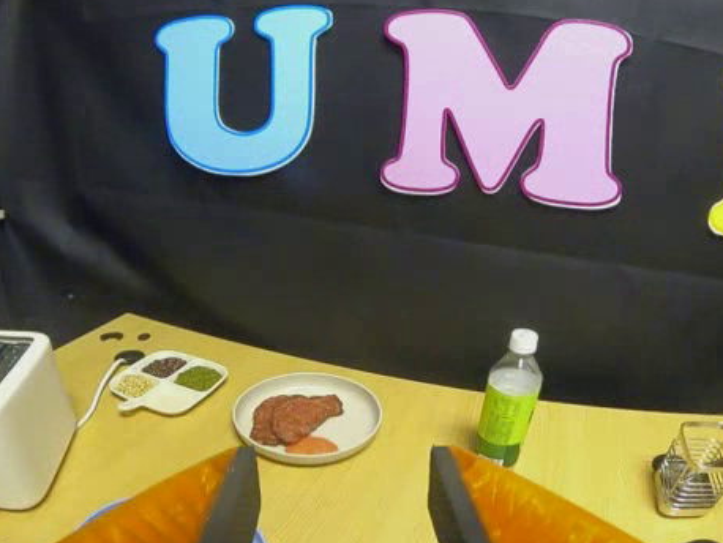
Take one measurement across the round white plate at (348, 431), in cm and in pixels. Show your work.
Actual size ≈ 20.2 cm
Opposite edges: (232, 419), (379, 419)
Size in the image = 379 − 232 = 147 px
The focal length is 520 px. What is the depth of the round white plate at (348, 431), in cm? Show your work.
Depth = focal length × actual size / size in the image = 520 × 20.2 / 147 = 71.5 cm
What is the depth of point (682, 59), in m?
0.583
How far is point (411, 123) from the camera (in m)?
0.740
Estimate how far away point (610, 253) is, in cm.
70.5
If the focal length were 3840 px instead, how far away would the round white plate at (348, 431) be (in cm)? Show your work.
Depth = focal length × actual size / size in the image = 3840 × 20.2 / 147 = 527.7 cm
